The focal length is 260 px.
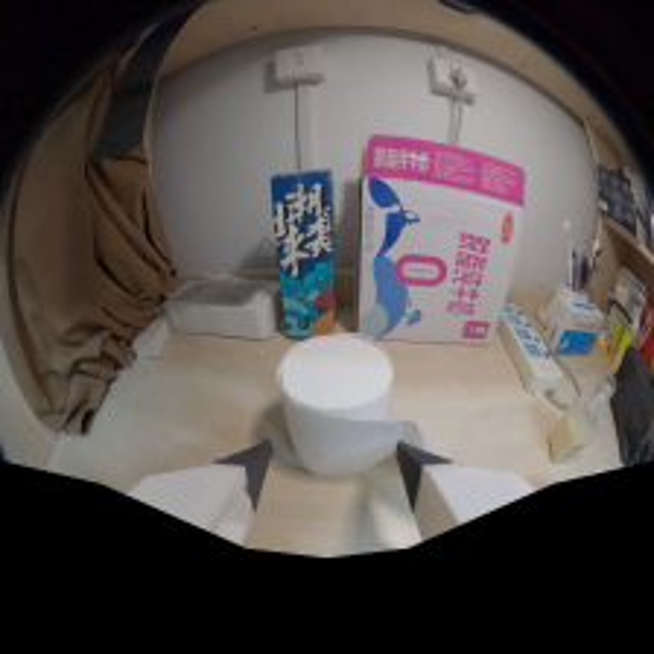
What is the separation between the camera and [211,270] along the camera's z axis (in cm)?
53.5

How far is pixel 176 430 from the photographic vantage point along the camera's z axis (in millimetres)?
240

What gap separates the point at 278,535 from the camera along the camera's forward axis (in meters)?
0.155

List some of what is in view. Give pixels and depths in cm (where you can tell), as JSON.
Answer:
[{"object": "white wall", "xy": [235, 162], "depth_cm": 39.6}, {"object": "pale wooden desk", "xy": [176, 416], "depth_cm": 25.9}, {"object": "clear plastic container", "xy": [220, 308]}, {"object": "brown curtain", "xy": [103, 249]}, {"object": "tall blue carton", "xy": [305, 252], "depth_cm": 30.3}, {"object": "white power strip", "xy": [529, 351], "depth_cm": 28.9}]

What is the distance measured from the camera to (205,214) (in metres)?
0.461

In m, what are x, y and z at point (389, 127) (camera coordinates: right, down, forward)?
(0.112, -0.362, 0.337)

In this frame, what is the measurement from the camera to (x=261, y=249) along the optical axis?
499 mm

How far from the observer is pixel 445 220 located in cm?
26.1

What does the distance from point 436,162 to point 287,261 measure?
0.221 meters

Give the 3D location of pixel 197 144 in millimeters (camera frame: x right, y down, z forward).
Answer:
(-271, -385, 369)

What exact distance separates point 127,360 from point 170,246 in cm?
31.7

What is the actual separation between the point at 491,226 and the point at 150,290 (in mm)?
495

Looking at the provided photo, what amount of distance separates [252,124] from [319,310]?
1.277 ft

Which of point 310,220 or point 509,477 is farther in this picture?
point 310,220

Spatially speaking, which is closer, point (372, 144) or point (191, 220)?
point (372, 144)

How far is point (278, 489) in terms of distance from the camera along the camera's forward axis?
19.5 centimetres

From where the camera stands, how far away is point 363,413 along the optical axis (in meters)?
0.153

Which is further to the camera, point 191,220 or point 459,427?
point 191,220
